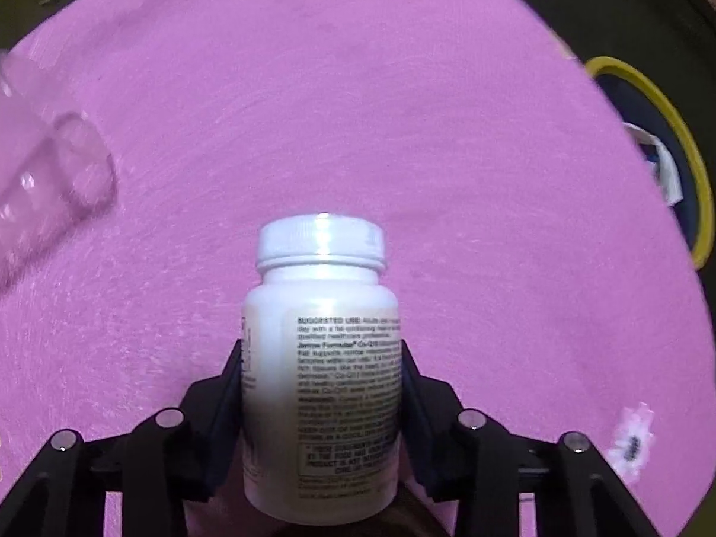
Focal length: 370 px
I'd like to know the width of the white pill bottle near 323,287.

4.2 cm

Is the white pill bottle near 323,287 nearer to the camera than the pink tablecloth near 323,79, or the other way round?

The white pill bottle

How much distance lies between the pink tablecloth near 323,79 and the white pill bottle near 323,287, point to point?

11.2 cm

